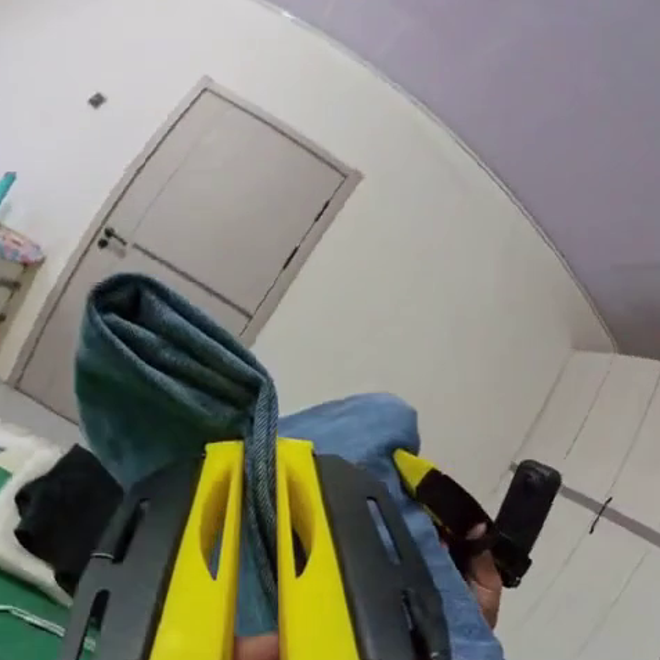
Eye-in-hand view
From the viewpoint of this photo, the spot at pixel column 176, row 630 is 2.0 inches away.
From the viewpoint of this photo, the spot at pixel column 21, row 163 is 74.3 inches away.
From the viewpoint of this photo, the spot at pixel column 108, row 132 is 81.5 inches away.
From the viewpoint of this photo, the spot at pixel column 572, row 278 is 123.1 inches away.
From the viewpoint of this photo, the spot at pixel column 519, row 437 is 116.2 inches away.
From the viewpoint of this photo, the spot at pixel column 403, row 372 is 103.1 inches away.
